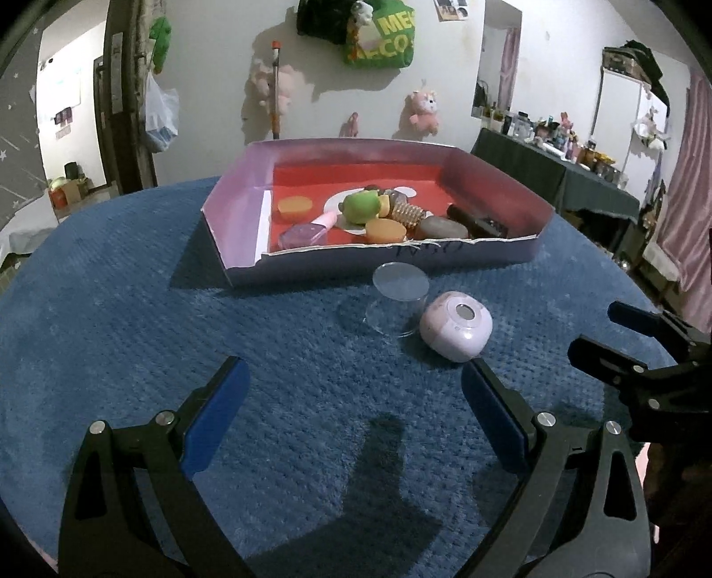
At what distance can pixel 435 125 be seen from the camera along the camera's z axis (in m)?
1.204

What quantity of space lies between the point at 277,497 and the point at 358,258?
15.9 centimetres

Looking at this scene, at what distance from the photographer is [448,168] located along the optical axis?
38.8 cm

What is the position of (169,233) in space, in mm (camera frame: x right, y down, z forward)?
(-209, -57, 259)

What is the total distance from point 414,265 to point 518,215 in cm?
17.0

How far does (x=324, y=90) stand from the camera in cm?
107.2

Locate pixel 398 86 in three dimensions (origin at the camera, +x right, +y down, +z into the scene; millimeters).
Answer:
(225, -998, 1117)

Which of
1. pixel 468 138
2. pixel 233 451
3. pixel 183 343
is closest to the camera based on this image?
pixel 233 451

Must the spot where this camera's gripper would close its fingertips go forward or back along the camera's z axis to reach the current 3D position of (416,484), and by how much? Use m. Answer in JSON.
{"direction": "back", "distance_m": 0.026}

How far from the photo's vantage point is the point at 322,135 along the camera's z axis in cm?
122.7

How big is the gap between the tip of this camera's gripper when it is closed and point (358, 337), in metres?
0.044

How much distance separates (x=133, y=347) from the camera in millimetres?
145

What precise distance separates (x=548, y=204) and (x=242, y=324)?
0.306m

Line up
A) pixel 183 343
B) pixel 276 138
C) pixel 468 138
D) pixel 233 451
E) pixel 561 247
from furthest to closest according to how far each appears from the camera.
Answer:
pixel 468 138 > pixel 276 138 > pixel 561 247 > pixel 183 343 > pixel 233 451

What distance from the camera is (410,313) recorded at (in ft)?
0.553

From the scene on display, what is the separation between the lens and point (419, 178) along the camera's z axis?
0.390 m

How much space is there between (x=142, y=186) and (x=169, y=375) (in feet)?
2.268

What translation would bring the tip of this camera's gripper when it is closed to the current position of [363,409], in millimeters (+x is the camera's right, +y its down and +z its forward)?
(5, 33, 6)

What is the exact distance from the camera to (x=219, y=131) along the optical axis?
3.549 ft

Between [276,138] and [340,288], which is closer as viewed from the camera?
[340,288]

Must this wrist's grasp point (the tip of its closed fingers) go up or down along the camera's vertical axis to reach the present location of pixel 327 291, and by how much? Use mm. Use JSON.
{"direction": "up", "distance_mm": 29}

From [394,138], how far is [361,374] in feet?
4.697

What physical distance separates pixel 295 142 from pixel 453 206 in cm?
22.3

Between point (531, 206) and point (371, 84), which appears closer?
point (531, 206)

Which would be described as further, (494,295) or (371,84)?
(371,84)

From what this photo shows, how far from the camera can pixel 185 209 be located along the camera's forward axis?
1.004ft

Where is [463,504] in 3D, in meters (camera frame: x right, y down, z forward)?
(0.054, 0.109, 0.094)
